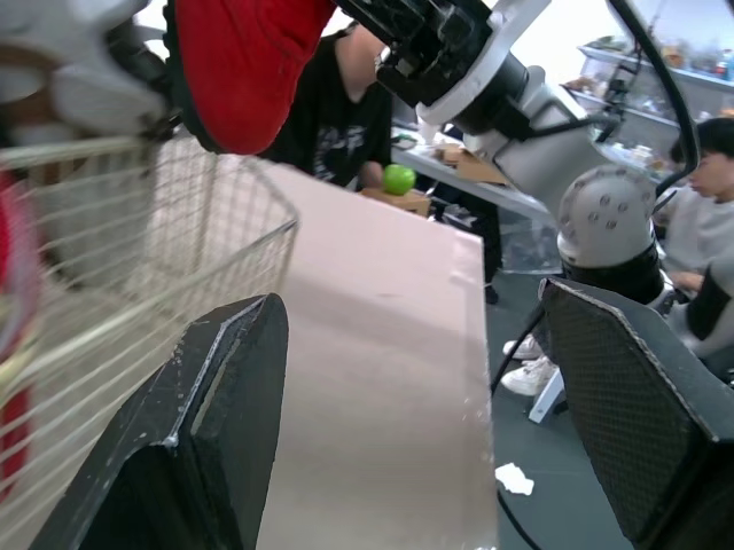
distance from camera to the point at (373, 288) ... 48.8 cm.
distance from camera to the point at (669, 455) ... 6.1 cm.
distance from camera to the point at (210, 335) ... 7.2 cm.
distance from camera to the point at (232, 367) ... 6.7 cm.
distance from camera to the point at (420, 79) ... 22.5 cm.
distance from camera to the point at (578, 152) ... 25.6 cm.
